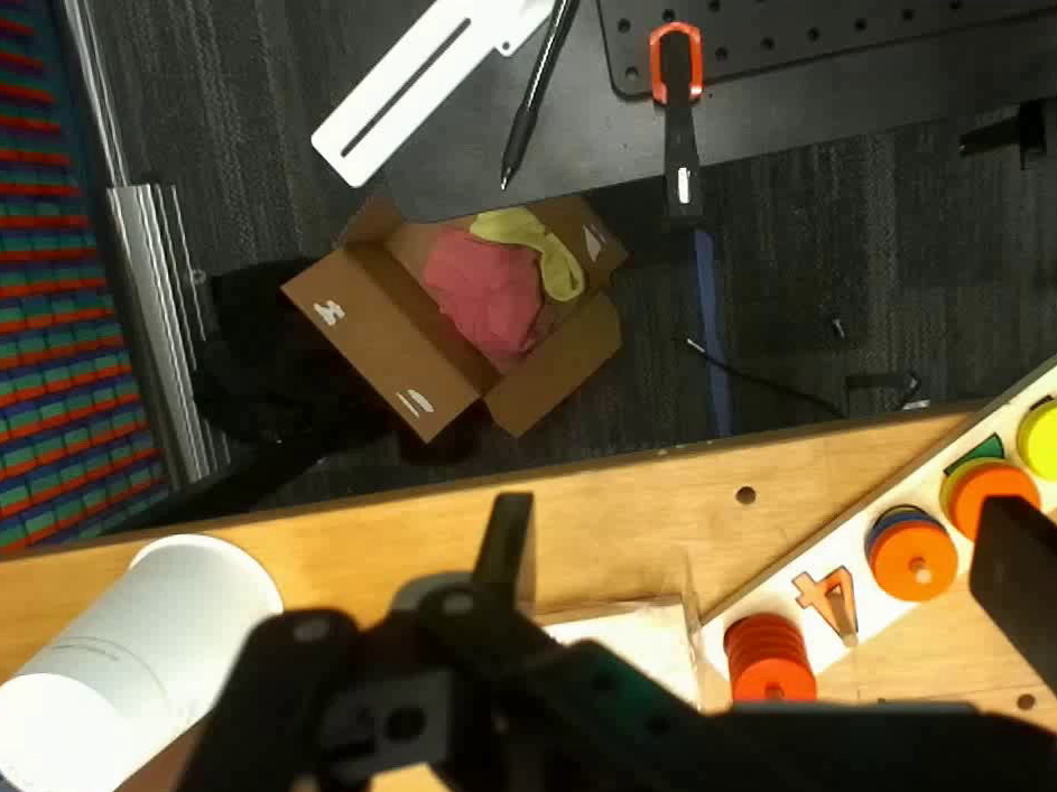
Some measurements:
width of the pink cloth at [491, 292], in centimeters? roughly 19.1 cm
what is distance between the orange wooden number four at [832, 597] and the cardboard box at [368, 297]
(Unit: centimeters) Estimated: 83.4 cm.
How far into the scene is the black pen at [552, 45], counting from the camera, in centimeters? 46.5 cm or so.
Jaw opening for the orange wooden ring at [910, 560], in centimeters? About 3.6 cm, judging by the image.
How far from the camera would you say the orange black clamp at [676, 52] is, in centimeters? About 45.0 cm from the camera.
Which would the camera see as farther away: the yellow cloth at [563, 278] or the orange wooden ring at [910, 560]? The yellow cloth is the farther one.
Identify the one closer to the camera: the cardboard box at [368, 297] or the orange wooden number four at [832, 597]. The orange wooden number four is closest.
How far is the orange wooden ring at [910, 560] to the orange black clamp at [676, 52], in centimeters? About 29.3 cm apart.
